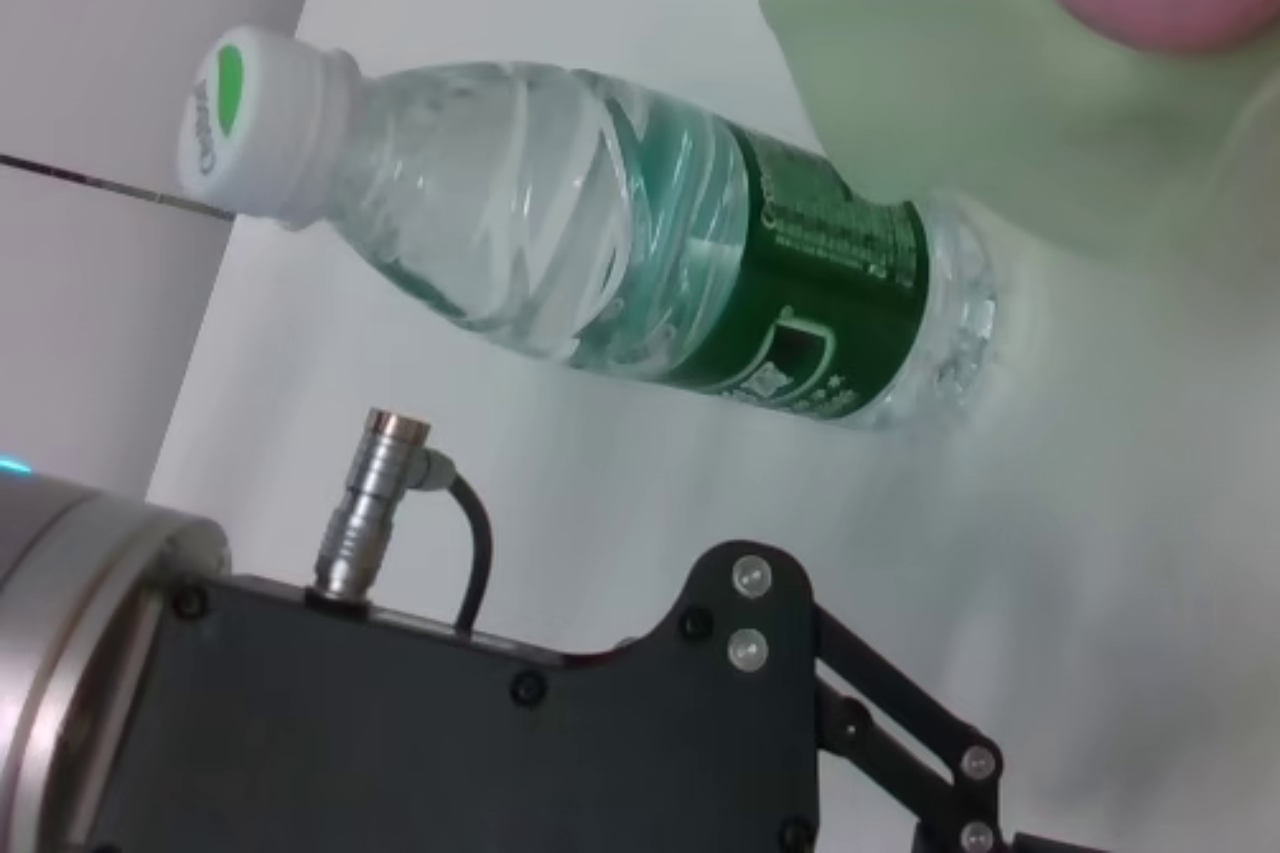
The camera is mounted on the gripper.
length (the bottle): 18.1 centimetres
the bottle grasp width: 5.7 centimetres
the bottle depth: 29.0 centimetres
